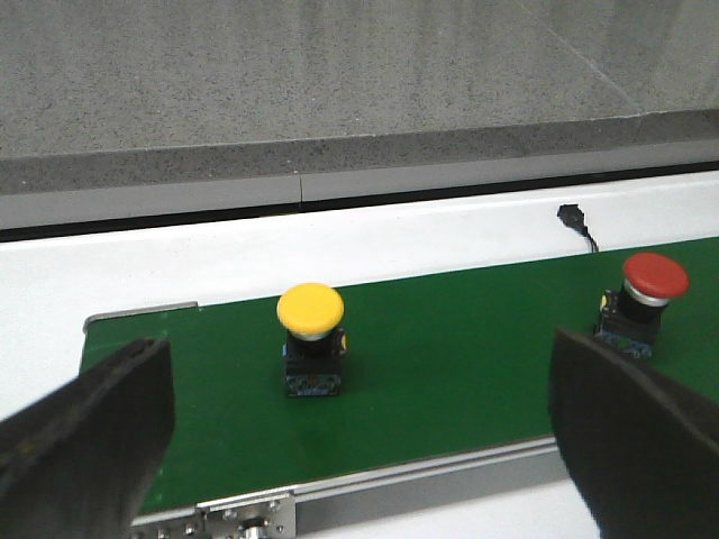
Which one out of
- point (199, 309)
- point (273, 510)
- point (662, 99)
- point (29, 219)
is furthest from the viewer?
point (662, 99)

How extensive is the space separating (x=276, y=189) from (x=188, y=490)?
1.106ft

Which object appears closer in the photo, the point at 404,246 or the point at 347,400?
the point at 347,400

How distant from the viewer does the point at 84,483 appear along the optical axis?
0.07 metres

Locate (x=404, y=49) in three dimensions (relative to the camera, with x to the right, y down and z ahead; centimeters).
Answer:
(5.6, -24.4, 69.2)

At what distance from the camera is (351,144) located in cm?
55.1

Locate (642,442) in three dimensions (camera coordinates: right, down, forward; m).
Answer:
(0.039, 0.028, 0.077)

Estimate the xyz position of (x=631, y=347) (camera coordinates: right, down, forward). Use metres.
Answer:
(0.185, 0.070, 0.379)

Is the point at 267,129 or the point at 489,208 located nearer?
the point at 267,129

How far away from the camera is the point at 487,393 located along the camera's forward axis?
0.36 m

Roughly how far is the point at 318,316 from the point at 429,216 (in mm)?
308

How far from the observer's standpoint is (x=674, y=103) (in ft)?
1.99

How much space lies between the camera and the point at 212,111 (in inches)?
22.24

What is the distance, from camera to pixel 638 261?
13.88 inches

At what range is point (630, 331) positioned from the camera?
37.5 cm

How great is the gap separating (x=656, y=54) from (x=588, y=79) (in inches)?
5.25

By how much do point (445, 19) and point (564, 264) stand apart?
1.500ft

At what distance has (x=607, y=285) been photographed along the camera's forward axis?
1.438 feet

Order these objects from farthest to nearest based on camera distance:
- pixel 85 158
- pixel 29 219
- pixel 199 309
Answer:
pixel 29 219
pixel 85 158
pixel 199 309

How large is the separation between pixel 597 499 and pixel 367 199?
1.781ft

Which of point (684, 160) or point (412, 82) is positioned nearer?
point (412, 82)

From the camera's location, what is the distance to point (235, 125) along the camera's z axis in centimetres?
54.8

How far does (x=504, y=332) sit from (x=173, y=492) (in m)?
0.24
